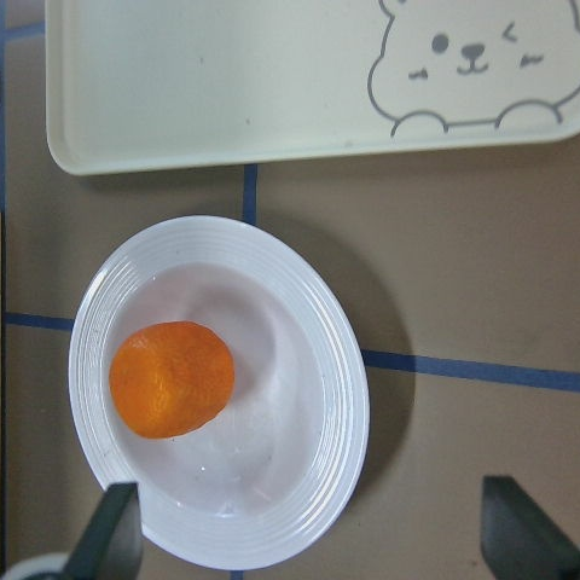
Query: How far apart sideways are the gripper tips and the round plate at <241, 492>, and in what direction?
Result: left: 2.9 centimetres
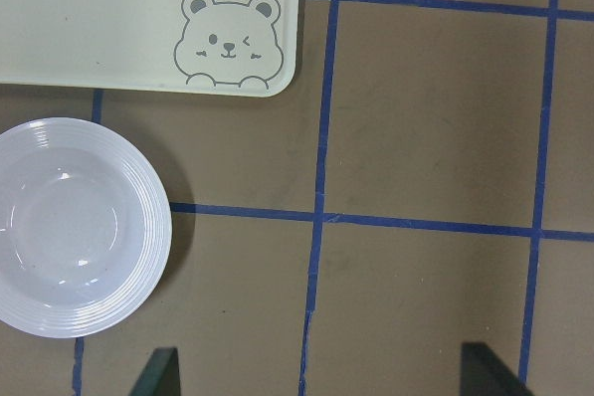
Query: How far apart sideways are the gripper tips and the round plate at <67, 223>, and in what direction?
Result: left: 24.4 centimetres
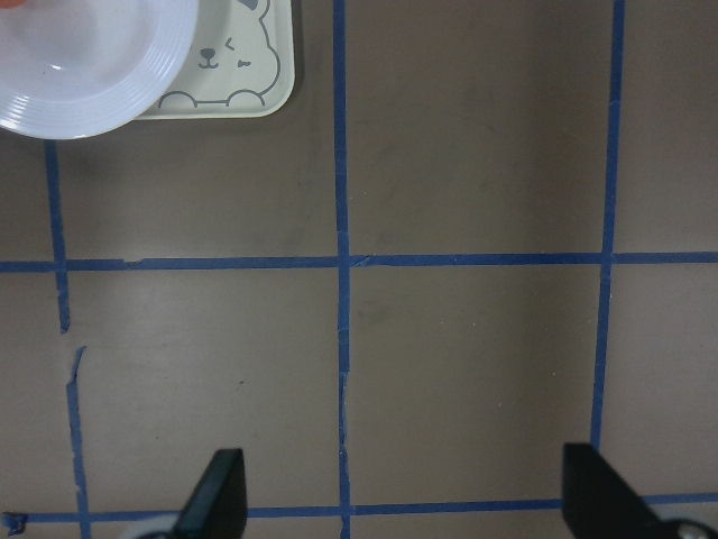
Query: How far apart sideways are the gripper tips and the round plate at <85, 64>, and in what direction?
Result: left: 24.0 centimetres
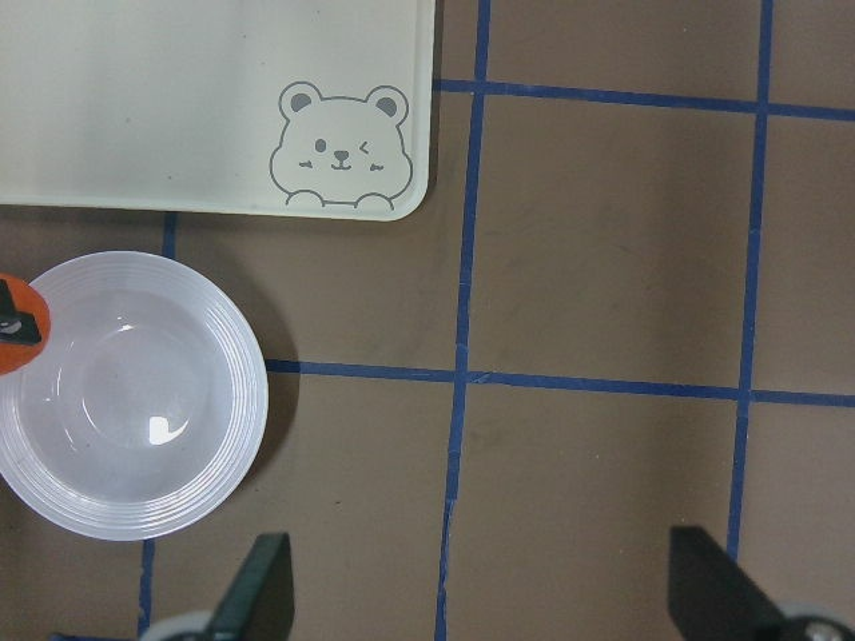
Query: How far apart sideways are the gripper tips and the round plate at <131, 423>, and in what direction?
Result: left: 25.7 centimetres
